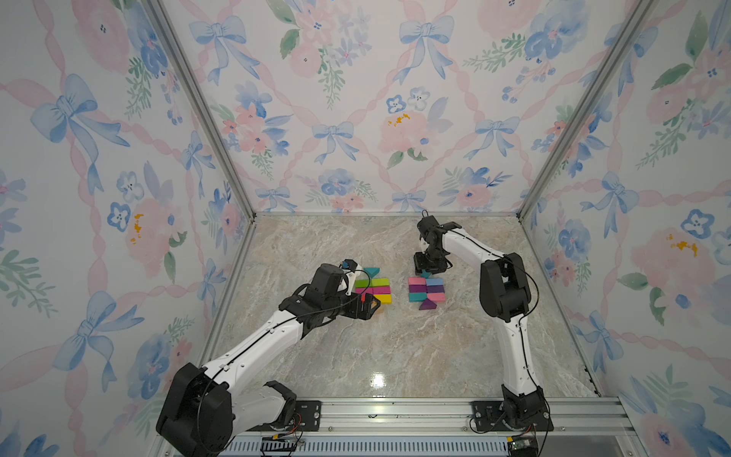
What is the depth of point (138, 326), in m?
0.651
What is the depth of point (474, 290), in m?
1.006
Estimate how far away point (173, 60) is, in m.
0.775
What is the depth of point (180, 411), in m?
0.413
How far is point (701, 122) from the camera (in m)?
0.590
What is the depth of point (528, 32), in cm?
76.3
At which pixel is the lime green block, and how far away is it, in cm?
(377, 282), 101.5 cm
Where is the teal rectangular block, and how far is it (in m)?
(413, 297), 0.986 m
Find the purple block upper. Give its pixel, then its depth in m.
(414, 288), 0.998 m
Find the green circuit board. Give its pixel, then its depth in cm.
(525, 444), 74.4 cm
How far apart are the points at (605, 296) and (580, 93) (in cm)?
62.0
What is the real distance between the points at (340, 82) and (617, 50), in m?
0.760
